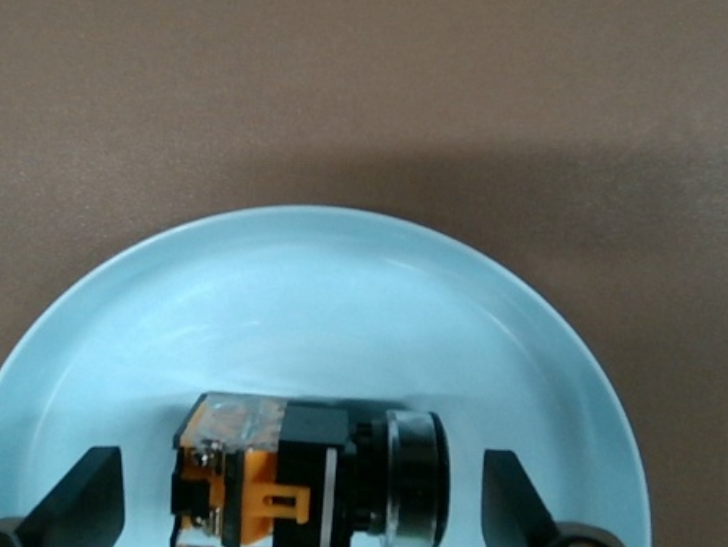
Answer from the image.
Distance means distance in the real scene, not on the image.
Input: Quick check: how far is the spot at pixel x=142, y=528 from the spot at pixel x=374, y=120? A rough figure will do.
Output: 0.13 meters.
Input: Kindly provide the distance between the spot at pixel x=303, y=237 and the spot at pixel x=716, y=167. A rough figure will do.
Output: 0.12 meters.
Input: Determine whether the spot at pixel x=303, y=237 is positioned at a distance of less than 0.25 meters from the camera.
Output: Yes.
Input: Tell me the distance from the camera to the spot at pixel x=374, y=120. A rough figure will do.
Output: 0.17 meters.
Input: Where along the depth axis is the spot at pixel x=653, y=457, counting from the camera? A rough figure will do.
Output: 0.18 meters.
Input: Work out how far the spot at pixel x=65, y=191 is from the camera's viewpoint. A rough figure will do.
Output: 0.17 meters.
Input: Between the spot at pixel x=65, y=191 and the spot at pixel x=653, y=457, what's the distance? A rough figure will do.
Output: 0.19 meters.
